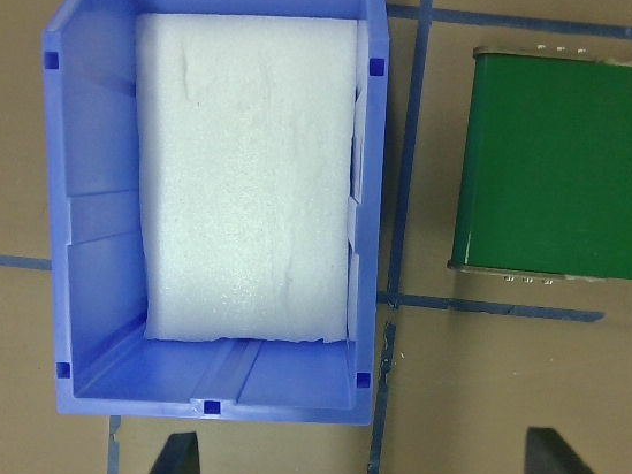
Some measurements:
Input: I'd like the distance from the camera to the spot at 144,8.
Output: 417 millimeters
Input: I'd like the distance from the camera to the spot at 101,128.
Output: 374 millimeters
Input: I'd like the distance from the camera to the spot at 43,298.
Output: 477 millimeters
